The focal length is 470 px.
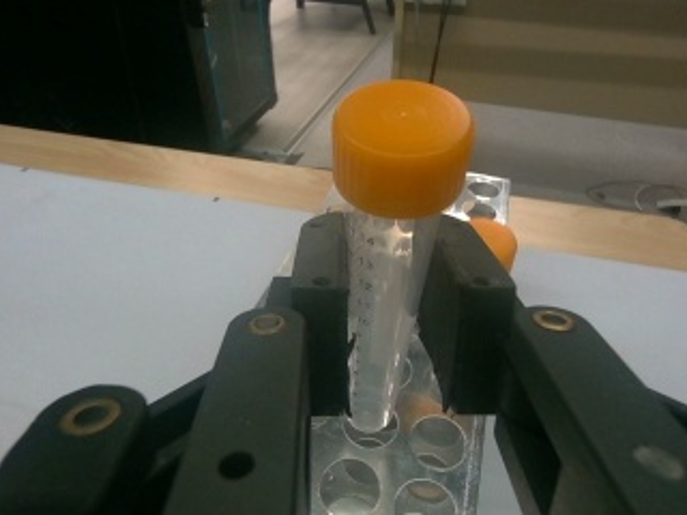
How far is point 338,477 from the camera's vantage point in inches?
5.75

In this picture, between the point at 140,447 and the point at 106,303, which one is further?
the point at 106,303

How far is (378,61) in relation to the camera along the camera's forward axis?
279.8cm

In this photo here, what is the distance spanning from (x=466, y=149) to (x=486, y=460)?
208mm

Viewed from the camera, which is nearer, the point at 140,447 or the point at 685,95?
the point at 140,447

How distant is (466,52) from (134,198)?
1226 mm

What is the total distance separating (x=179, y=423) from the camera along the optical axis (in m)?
0.067

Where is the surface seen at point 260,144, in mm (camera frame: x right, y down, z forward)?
(-344, -470, 1950)

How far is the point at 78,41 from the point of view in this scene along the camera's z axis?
121.6 cm

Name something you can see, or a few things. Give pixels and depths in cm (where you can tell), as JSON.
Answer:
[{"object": "orange cap", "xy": [402, 146], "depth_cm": 5.7}, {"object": "clear tube", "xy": [381, 322]}]

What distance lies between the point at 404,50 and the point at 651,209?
1.037 meters

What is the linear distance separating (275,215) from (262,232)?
24mm

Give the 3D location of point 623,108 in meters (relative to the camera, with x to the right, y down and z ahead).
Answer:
(0.789, -0.421, 1.296)

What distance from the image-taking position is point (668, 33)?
1.159m

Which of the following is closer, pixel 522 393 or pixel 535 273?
pixel 522 393

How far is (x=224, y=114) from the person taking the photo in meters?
1.672

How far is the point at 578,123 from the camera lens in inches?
83.98

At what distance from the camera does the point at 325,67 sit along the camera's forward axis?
2.696 metres
